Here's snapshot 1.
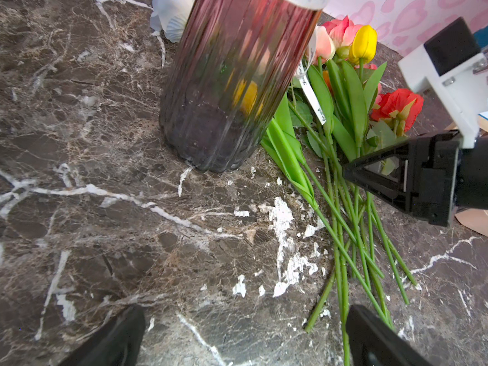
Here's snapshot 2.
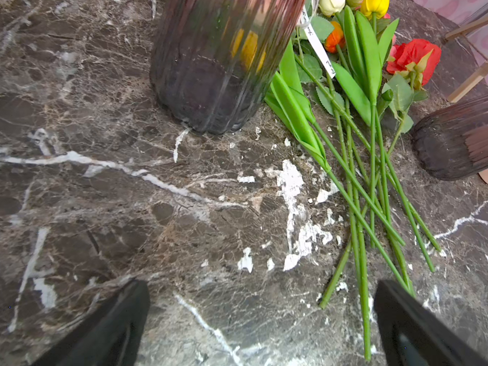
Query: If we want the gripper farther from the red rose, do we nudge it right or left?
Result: Left.
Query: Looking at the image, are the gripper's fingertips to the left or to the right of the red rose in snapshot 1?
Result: Left.
